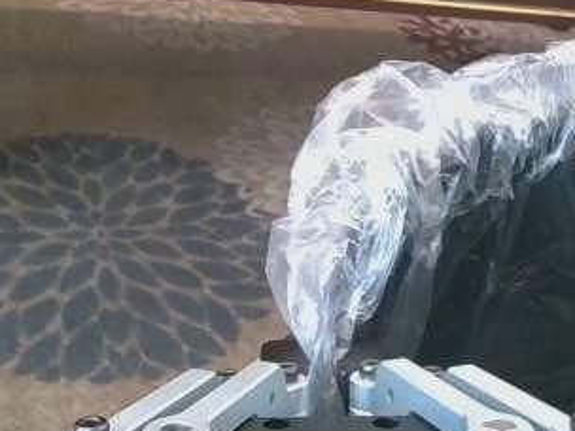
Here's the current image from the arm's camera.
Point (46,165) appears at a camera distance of 81.6cm.
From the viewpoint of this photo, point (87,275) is 70.1cm away.
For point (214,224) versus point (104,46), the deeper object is point (104,46).
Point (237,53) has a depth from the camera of 114.1cm.
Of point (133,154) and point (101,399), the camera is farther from point (133,154).
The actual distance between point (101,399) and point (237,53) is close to 67.7cm.
